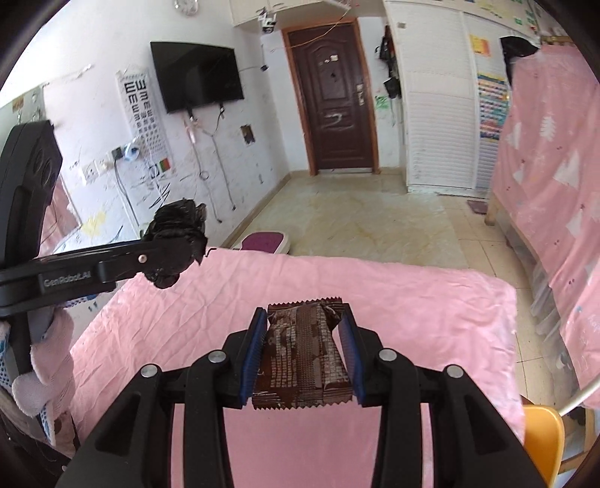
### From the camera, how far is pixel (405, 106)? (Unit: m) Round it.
1.60 metres

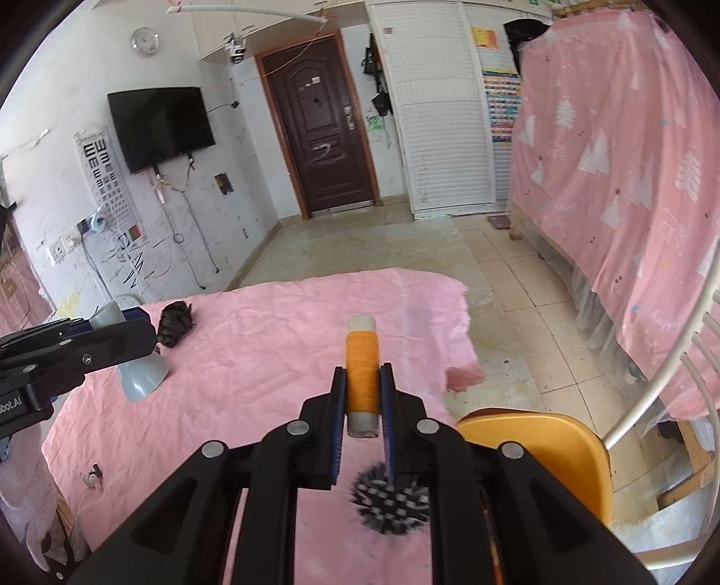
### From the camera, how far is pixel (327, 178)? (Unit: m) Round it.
2.74 metres

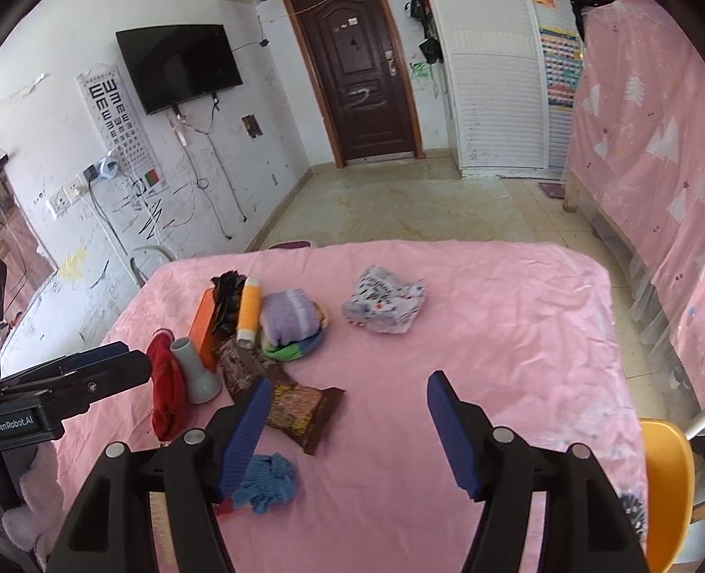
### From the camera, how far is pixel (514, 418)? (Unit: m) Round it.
0.14 metres

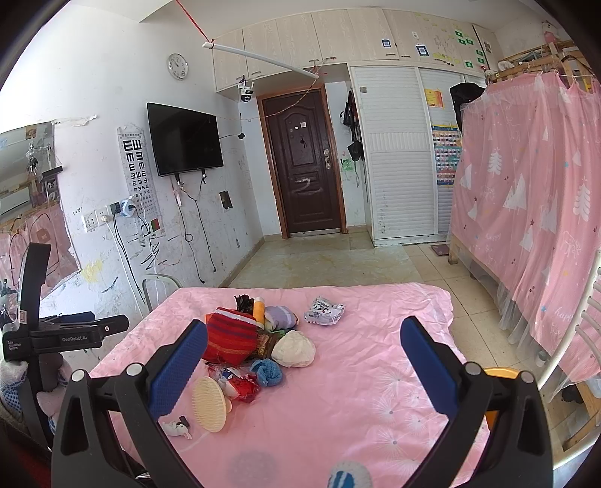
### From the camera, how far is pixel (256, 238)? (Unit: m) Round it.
3.06 metres

